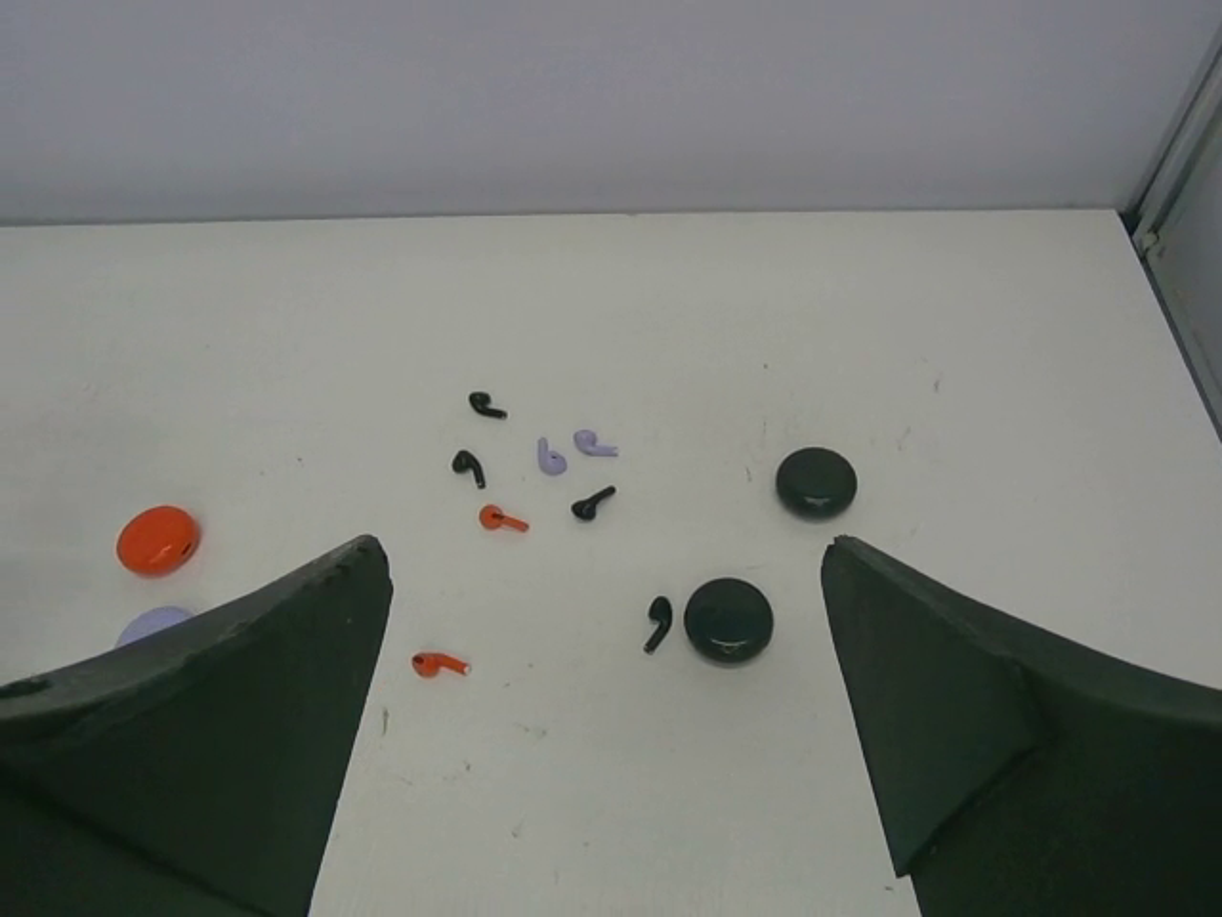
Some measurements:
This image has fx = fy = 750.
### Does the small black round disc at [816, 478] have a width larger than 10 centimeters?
no

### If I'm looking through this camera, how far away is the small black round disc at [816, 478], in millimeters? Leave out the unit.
456

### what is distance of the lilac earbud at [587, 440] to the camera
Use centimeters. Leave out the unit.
51.1

